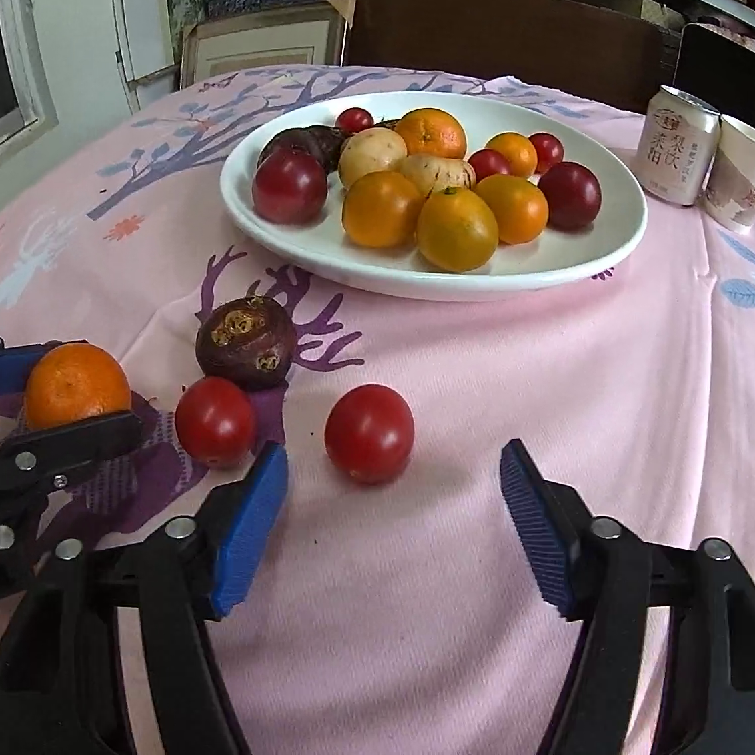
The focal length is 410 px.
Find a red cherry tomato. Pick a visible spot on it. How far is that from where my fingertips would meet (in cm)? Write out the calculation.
Where the fingertips would meet: at (398, 456), depth ~ 12.9 cm
Red cherry tomato: at (368, 425), depth ~ 12.1 cm
Forward = object depth - fingertip depth = 12.1 - 12.9 = -0.8 cm
Right of the fingertips ~ -0.9 cm
Down from the fingertips ~ -1.2 cm
Distance = sqrt(forward**2 + right**2 + down**2) = sqrt((-0.8)**2 + (-0.9)**2 + (-1.2)**2) = 1.7 cm
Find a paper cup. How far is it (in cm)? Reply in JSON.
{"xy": [727, 190], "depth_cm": 22.7}
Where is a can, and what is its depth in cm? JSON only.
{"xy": [679, 139], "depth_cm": 22.3}
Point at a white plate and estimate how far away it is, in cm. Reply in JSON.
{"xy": [317, 256], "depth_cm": 15.1}
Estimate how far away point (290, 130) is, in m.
0.223
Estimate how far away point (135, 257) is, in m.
0.210
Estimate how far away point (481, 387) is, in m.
0.156
